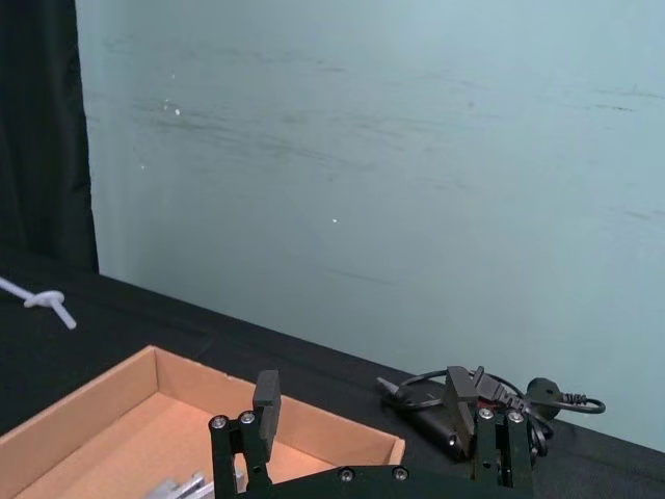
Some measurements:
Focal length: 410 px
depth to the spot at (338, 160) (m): 0.66
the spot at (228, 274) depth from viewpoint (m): 0.80
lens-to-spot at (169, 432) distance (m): 0.28
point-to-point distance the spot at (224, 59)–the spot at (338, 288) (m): 0.43
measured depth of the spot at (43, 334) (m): 0.37
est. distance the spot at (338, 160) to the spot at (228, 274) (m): 0.32
